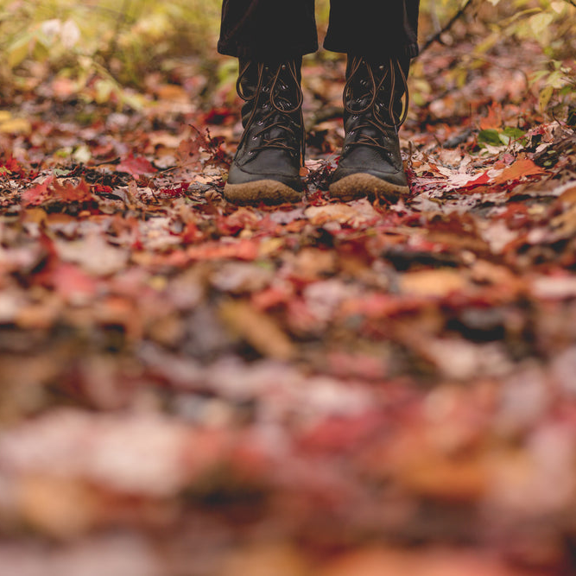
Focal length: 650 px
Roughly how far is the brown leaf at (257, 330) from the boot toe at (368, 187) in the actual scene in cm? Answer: 36.8
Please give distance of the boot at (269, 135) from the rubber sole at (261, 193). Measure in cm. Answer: 9.7
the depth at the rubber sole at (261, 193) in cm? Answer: 87.7
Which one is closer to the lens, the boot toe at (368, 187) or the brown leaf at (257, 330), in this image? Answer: brown leaf
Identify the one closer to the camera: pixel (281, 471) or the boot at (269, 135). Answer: pixel (281, 471)
